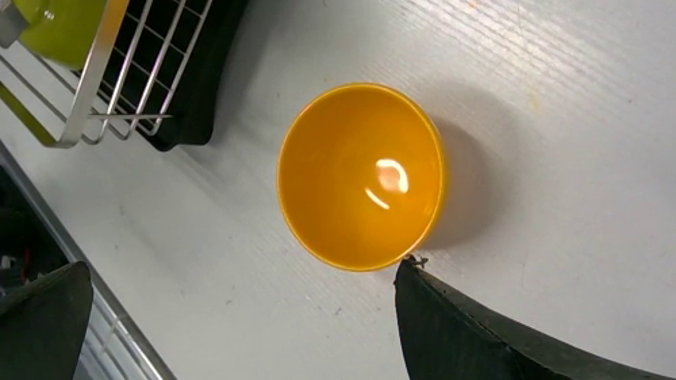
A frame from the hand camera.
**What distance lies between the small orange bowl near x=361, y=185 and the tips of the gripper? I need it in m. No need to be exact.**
0.22 m

